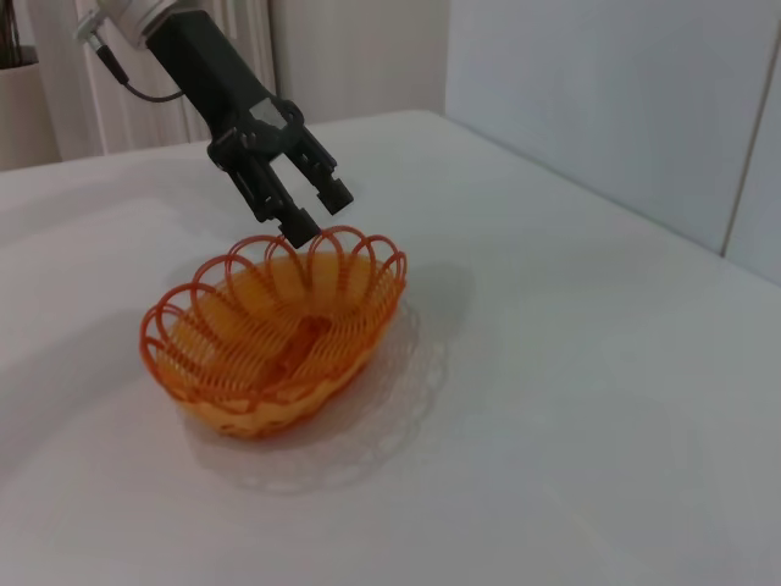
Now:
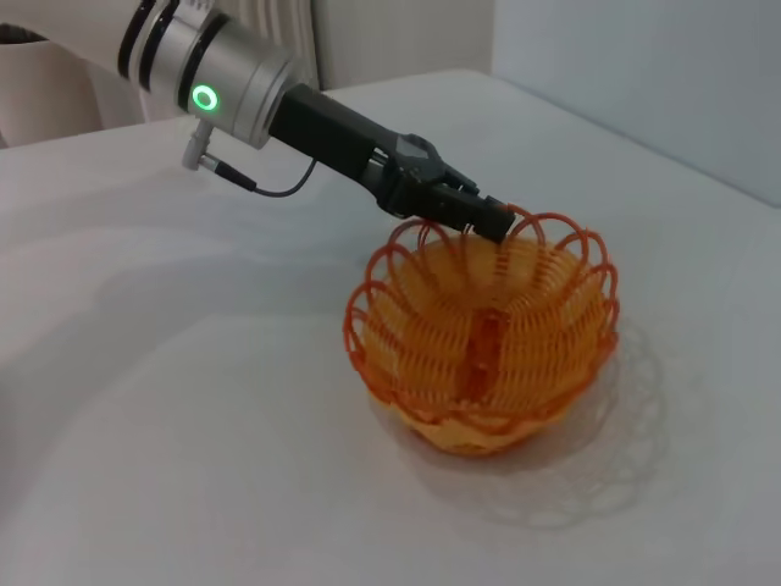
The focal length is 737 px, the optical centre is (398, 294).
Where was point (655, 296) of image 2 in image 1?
[591, 326]
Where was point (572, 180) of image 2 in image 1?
[517, 217]
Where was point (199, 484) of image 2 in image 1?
[150, 503]
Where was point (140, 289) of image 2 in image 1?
[95, 316]
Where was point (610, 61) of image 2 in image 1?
[553, 107]
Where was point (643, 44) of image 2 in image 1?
[583, 92]
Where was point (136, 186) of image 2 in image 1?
[93, 214]
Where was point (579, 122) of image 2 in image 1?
[525, 163]
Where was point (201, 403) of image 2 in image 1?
[154, 426]
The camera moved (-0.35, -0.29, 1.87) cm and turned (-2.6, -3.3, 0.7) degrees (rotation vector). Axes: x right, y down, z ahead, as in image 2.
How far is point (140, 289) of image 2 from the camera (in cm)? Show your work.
Match in image 1: (95, 316)
Lens distortion: small
With the camera's turn undone = (95, 316) rotated by (2.6, 3.3, -0.7) degrees = (144, 286)
Disparity in x = 144 − 140 = 4 px, too small to triangulate
Estimated depth ≈ 43.4 cm
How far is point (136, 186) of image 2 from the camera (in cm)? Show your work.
Match in image 1: (93, 214)
Lens distortion: small
With the camera's turn undone = (93, 214) rotated by (2.6, 3.3, -0.7) degrees = (139, 186)
Disparity in x = 139 − 136 = 3 px, too small to triangulate
Estimated depth ≈ 56.2 cm
